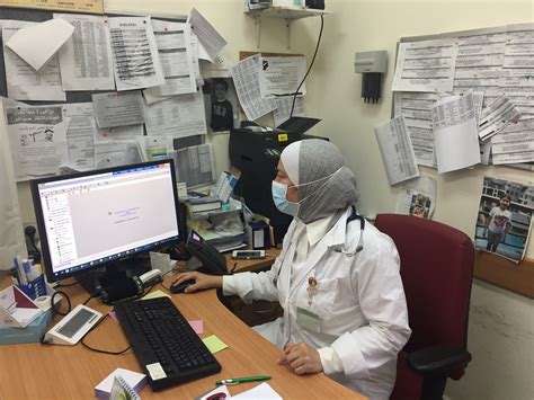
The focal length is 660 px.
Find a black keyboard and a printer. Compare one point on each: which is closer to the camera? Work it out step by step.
Black keyboard: pixel (165, 343), depth: about 193.5 cm
Printer: pixel (264, 165), depth: about 270.4 cm
Depths: 193.5 < 270.4
Answer: black keyboard
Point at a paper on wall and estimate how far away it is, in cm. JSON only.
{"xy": [455, 133], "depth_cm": 244.3}
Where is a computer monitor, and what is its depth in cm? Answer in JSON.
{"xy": [105, 216], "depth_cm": 223.1}
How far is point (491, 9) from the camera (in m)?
2.332
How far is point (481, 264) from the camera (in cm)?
245.9
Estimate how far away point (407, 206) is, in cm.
273.4
